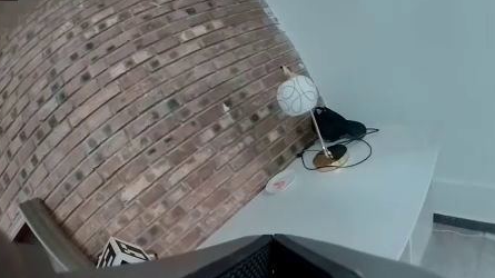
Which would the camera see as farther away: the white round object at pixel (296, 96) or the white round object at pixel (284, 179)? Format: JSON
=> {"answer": "white round object at pixel (284, 179)"}
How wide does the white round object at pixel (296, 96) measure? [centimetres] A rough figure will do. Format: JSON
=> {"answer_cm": 12}
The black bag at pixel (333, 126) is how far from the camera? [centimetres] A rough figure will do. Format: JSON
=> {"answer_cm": 75}
